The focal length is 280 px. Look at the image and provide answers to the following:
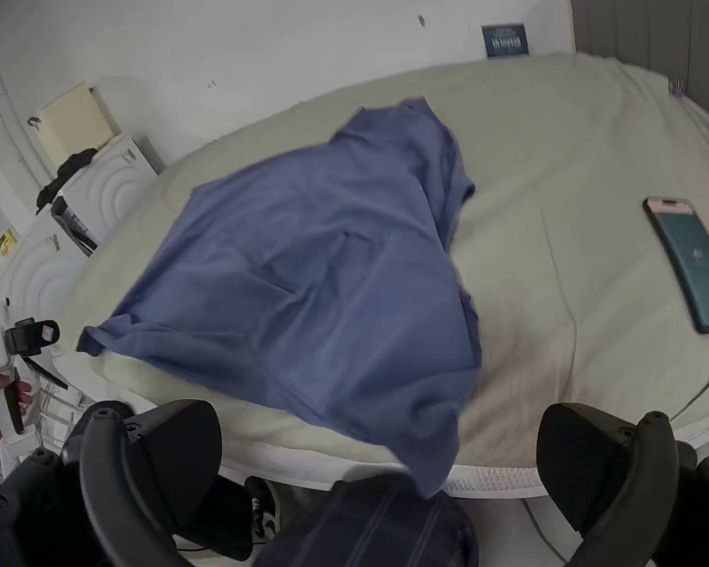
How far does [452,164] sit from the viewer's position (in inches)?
12.31

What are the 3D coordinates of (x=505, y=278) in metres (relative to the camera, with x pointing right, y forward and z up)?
(0.126, 0.216, 0.003)

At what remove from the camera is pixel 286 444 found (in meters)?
0.21

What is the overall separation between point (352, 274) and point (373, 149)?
9.32 inches

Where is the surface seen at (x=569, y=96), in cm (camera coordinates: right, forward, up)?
(39.9, 34.9, 35.1)

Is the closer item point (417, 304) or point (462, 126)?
point (417, 304)

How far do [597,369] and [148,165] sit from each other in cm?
192.7

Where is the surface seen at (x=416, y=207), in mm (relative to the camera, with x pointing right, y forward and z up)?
(64, 280, 78)

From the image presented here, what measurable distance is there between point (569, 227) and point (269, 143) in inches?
28.59

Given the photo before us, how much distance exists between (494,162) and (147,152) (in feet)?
6.37

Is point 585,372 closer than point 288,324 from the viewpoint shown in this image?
Yes

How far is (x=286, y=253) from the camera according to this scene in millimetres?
321

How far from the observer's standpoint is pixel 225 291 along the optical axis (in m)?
0.32

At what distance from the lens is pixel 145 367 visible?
1.045 feet

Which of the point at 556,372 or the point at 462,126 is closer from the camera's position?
the point at 556,372

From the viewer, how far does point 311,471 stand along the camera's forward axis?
18.1 centimetres

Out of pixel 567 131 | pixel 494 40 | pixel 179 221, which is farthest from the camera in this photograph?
pixel 494 40

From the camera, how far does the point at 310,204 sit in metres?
0.37

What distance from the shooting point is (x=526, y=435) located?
5.66 inches

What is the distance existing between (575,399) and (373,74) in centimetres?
121.5

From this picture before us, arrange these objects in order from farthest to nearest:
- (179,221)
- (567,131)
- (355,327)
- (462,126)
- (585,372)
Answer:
(179,221) → (462,126) → (567,131) → (355,327) → (585,372)

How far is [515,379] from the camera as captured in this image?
0.17 metres

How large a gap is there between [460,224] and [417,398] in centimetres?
18.2
